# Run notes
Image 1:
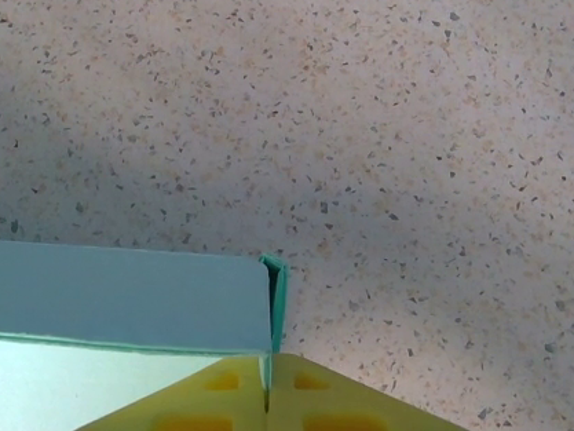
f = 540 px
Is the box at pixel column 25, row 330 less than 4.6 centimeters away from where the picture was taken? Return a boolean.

false

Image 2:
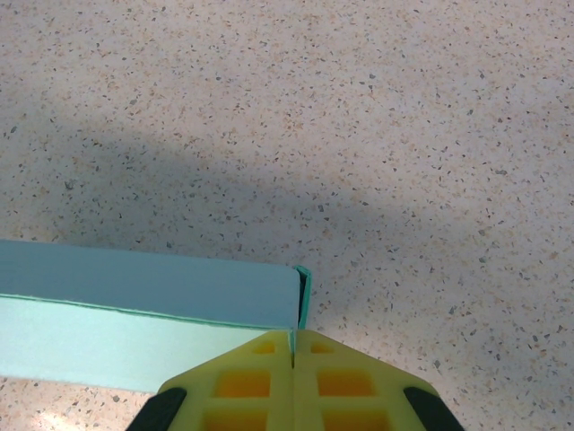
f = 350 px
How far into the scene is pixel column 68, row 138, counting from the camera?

Approximately 24.2 centimeters.

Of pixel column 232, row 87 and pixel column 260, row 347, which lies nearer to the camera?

Closer: pixel column 260, row 347

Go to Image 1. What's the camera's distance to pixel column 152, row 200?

Its depth is about 21.5 centimeters.

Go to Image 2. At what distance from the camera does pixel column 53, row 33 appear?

Roughly 26.8 centimeters from the viewpoint.

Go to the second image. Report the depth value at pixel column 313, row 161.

I'd estimate 23.3 centimeters.

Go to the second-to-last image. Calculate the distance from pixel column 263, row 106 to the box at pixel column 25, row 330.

Straight line: 15.4 centimeters.

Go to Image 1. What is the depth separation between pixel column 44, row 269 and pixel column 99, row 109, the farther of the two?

It's 11.6 centimeters deeper.

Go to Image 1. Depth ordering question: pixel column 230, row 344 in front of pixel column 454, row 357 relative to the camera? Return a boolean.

true

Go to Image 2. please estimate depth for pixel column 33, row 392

Depth: 19.7 centimeters.

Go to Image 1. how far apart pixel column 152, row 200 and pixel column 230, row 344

Approximately 13.4 centimeters.

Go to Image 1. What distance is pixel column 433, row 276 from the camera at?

It's roughly 21.8 centimeters from the lens.

